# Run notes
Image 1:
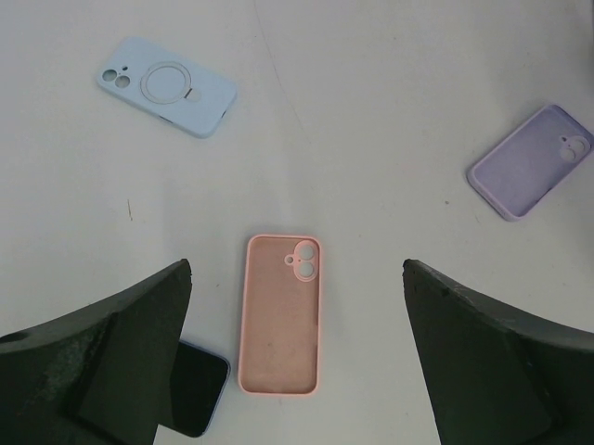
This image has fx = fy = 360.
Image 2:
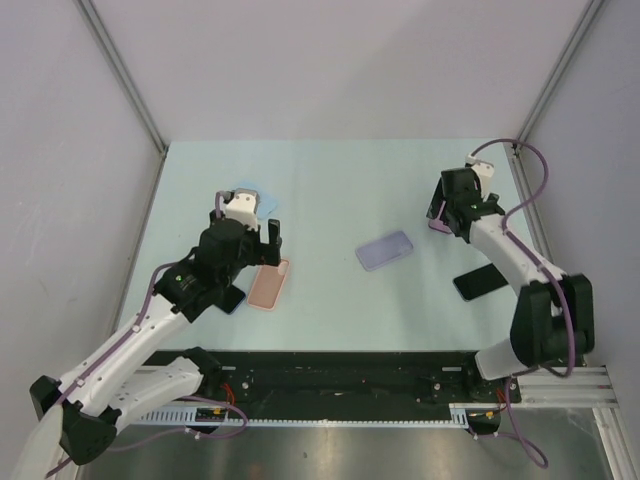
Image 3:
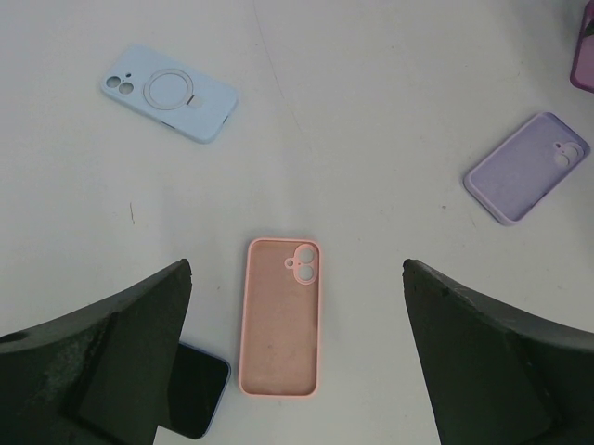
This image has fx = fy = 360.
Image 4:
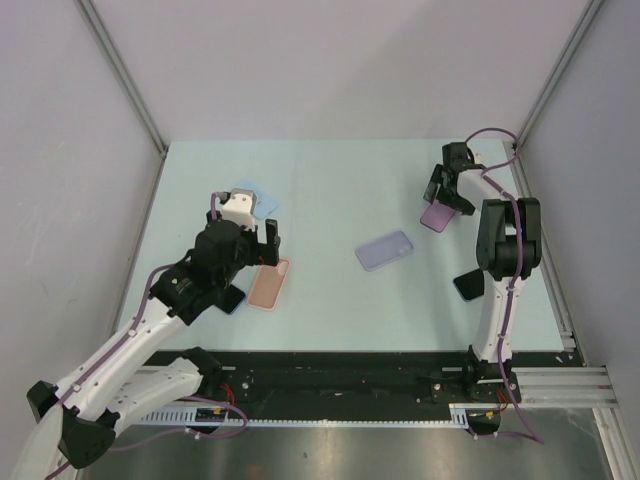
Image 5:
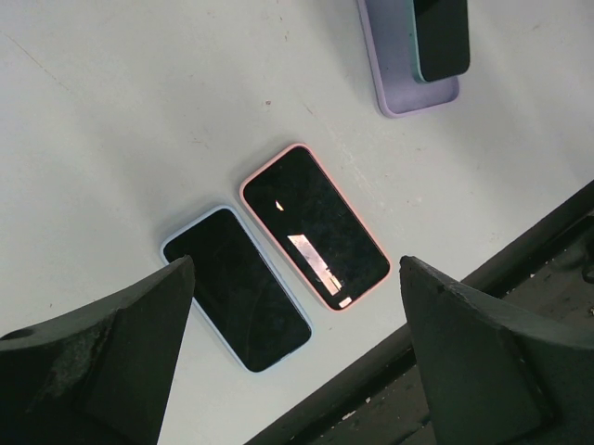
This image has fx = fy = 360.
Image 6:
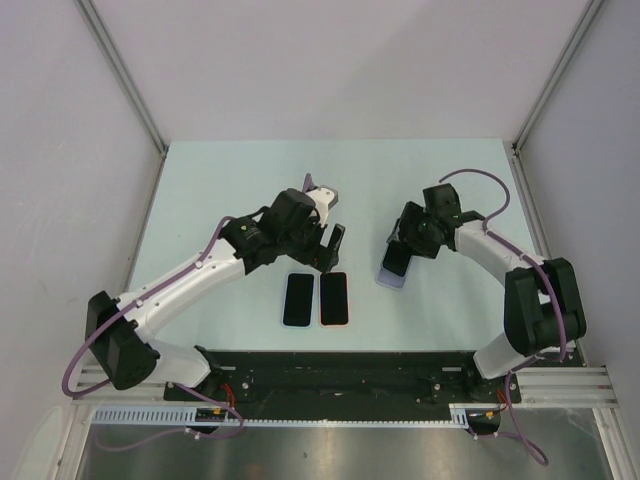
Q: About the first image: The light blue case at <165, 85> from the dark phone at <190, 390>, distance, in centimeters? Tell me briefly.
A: Just about 32 cm.
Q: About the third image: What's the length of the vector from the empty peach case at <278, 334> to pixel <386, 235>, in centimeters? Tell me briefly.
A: Approximately 15 cm.
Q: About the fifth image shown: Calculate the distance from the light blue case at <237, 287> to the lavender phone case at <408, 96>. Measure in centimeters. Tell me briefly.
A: Looks like 23 cm.
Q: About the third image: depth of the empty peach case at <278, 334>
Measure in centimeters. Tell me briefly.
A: 35 cm, roughly.
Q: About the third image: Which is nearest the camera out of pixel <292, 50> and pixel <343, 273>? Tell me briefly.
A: Pixel <343, 273> is closest.
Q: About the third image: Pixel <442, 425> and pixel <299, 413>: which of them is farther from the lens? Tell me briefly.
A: Probably pixel <299, 413>.
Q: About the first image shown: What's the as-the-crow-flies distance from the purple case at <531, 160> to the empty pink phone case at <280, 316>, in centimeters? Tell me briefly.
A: They're about 33 cm apart.
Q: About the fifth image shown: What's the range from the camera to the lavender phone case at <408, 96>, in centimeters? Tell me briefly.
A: It's roughly 33 cm from the lens.
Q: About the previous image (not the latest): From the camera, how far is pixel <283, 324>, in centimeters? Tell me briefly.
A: Approximately 33 cm.
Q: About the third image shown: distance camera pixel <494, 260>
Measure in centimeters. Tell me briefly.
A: Around 38 cm.
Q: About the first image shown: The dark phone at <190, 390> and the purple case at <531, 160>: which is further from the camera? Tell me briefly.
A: The purple case is the farther one.
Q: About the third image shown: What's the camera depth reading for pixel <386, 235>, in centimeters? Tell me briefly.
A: About 39 cm from the camera.
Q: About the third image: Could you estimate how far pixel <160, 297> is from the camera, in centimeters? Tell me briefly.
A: Roughly 12 cm.
